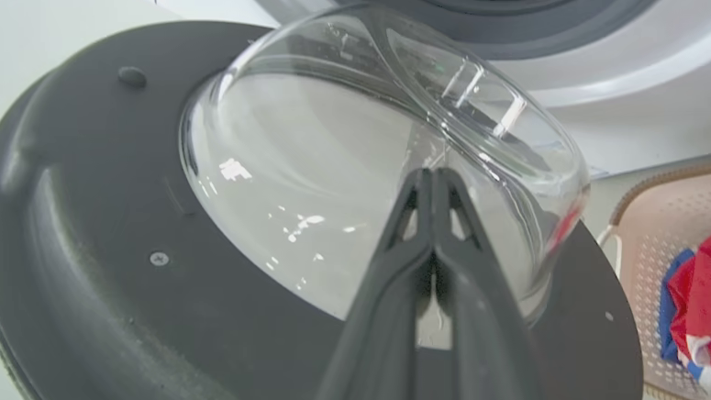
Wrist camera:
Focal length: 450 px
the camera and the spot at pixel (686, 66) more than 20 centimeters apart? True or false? true
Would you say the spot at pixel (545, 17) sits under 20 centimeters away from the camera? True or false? false
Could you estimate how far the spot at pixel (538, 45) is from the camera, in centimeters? 44.9 centimeters
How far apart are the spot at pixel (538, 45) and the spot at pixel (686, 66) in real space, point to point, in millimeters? 145 millimeters
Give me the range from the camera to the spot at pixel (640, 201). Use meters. 0.516 meters
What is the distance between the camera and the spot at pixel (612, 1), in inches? 14.1 inches
